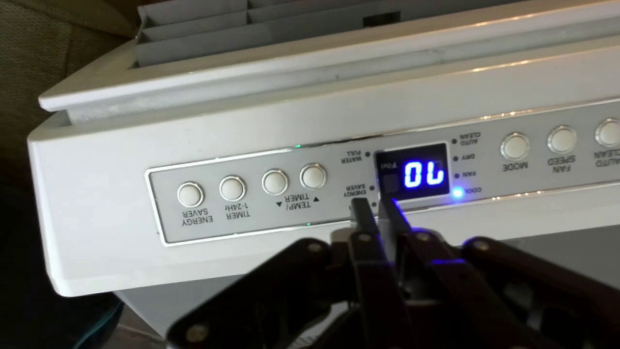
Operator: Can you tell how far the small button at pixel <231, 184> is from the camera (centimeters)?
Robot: approximately 20.9 centimeters
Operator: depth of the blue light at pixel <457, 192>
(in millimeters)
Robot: approximately 207 millimeters
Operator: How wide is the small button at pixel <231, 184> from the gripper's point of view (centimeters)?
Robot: approximately 1.5 centimeters
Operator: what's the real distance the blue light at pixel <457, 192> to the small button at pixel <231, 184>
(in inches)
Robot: approximately 5.2 inches
